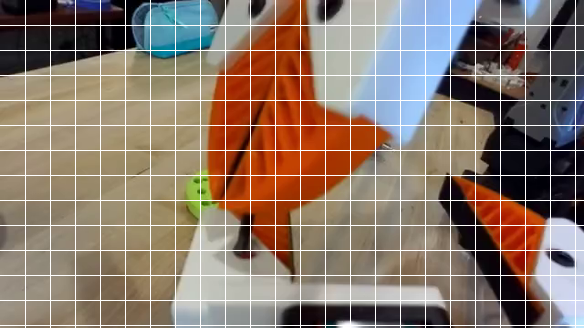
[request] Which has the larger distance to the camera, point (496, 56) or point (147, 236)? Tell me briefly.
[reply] Farther: point (496, 56)
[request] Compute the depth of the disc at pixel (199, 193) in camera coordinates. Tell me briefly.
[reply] About 368mm from the camera.
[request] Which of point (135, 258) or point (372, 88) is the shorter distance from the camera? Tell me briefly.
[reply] Should be point (372, 88).
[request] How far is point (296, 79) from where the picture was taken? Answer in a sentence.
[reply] The camera is 126mm from point (296, 79).
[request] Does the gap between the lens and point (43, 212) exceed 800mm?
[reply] no
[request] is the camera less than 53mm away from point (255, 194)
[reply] no
